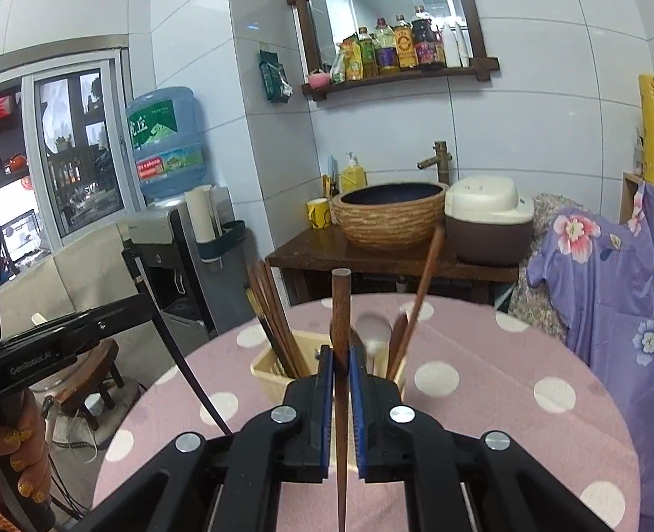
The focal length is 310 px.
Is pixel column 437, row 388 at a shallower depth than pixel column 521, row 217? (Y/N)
Y

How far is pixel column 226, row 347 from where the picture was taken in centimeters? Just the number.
59.3

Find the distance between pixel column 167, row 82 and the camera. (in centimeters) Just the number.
100.2

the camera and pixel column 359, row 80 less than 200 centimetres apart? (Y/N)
Y

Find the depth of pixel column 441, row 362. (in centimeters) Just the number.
44.6

